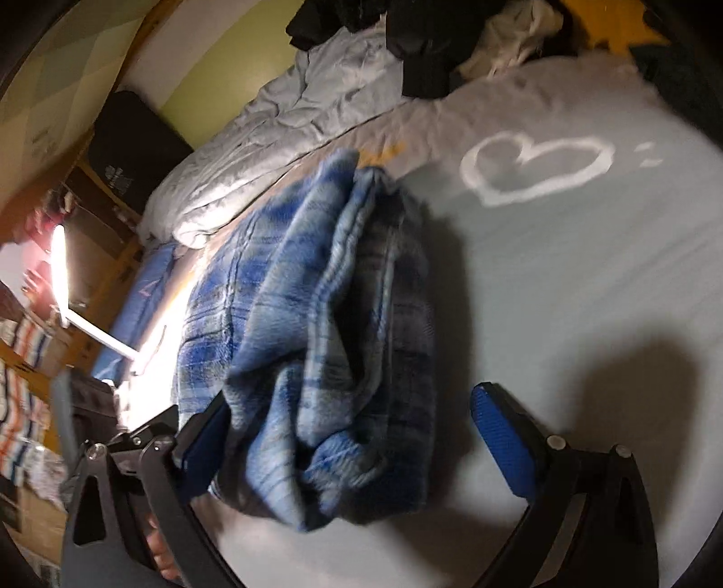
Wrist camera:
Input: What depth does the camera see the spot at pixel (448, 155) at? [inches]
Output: approx. 8.9 inches
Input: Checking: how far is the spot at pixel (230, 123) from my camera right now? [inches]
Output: approx. 29.1 inches
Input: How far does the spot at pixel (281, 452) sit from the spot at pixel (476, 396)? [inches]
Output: approx. 2.9 inches
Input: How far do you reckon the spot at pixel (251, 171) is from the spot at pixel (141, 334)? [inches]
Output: approx. 24.7 inches
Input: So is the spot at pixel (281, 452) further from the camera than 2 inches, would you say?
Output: yes
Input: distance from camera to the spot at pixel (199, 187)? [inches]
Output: approx. 27.2 inches
